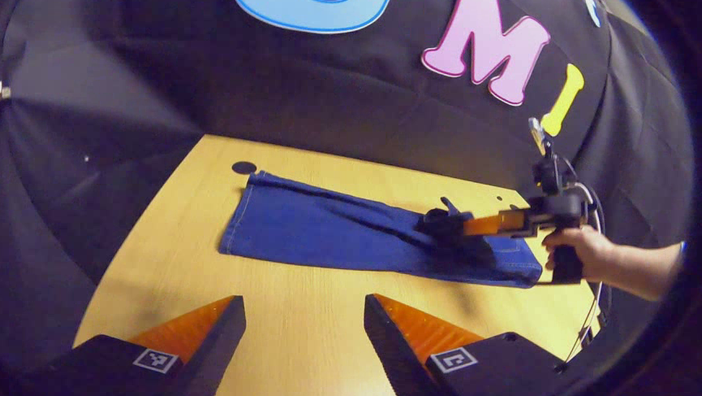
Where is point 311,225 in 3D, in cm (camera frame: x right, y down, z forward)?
(-6.5, 5.2, 42.2)

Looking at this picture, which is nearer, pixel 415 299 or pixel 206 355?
pixel 206 355

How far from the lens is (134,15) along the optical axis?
0.228 metres

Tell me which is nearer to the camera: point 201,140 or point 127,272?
point 127,272

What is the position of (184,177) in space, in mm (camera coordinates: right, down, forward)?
(-313, -40, 417)

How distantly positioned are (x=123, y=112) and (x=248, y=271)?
487mm

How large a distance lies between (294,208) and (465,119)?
0.489 metres

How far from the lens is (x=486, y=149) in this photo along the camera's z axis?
0.694 m

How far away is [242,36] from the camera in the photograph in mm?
344

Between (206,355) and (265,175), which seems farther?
(265,175)

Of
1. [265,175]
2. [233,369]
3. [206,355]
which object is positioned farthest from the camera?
[265,175]

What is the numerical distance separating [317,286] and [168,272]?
20.2cm

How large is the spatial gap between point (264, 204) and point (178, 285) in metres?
0.216

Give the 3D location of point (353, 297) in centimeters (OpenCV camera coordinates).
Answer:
(0.8, 15.5, 33.6)

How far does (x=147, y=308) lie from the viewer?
211 mm

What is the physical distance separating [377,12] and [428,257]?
1.661 feet

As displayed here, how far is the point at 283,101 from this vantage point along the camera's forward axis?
490 mm

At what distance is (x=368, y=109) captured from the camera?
1.767 ft

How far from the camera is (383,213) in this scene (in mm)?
515

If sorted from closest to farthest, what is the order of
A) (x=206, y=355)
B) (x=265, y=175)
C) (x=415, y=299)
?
(x=206, y=355) → (x=415, y=299) → (x=265, y=175)

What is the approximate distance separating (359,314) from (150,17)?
2.169 ft

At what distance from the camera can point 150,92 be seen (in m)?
0.378

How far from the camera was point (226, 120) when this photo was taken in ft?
1.665
